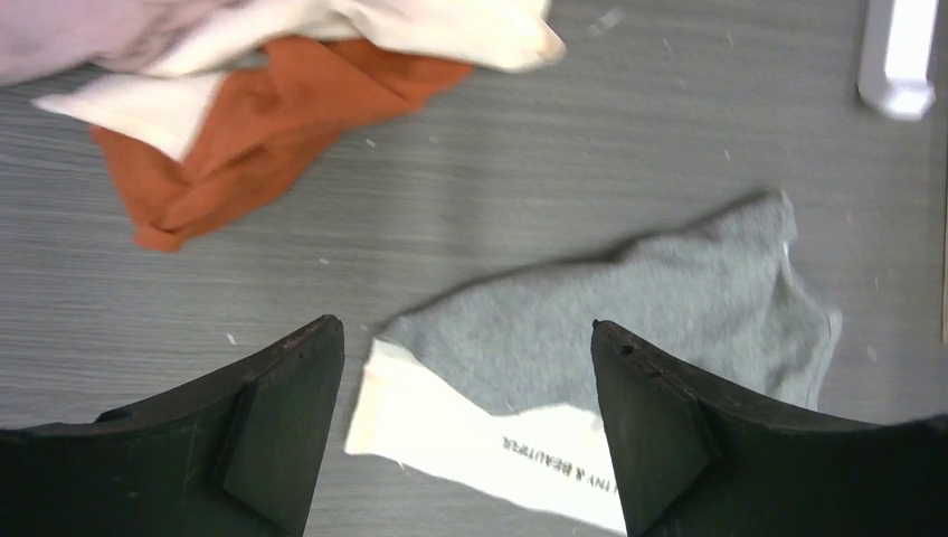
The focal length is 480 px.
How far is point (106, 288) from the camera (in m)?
0.265
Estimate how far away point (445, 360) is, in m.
0.290
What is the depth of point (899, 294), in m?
0.338
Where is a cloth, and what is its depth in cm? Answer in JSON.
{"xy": [284, 109], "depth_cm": 22.9}
